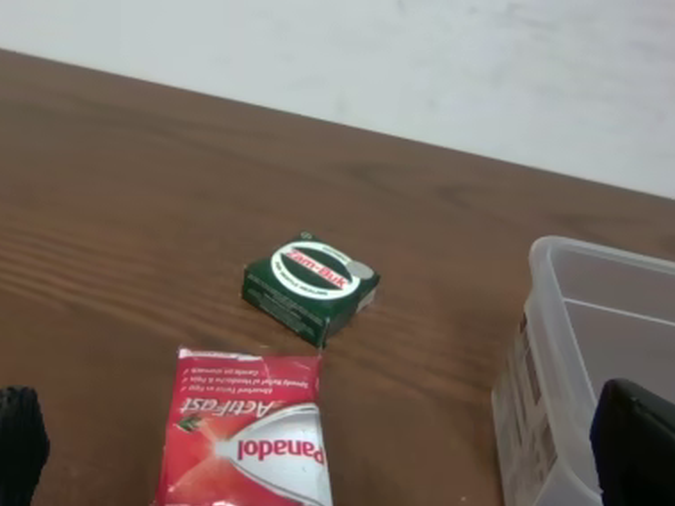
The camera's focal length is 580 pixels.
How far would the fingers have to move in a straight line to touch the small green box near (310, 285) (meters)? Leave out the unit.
0.249
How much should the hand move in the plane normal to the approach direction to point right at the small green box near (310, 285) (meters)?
right: 0.003, down: 0.120
